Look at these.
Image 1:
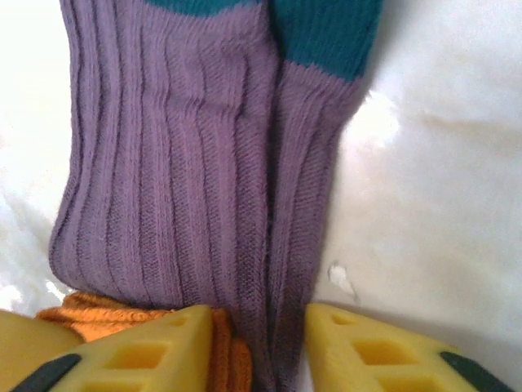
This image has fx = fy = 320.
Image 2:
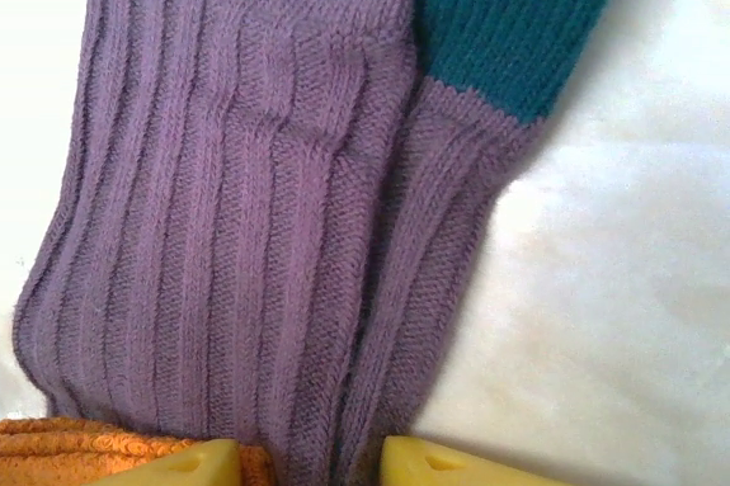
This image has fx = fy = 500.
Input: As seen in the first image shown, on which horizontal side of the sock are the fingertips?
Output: right
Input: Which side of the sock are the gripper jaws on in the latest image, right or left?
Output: right
